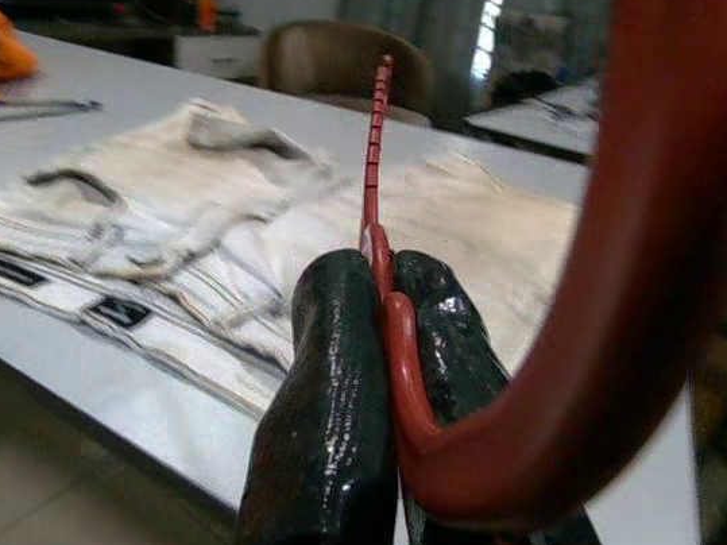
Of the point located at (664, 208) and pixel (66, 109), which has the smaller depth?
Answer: the point located at (664, 208)
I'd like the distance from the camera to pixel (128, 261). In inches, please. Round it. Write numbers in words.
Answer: fifteen inches
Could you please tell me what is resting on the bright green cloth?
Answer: The cloth is actually cream or off-white.
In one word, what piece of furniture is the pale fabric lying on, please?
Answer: Table
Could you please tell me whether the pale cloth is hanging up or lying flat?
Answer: The pale cloth is lying flat, with some wrinkles.
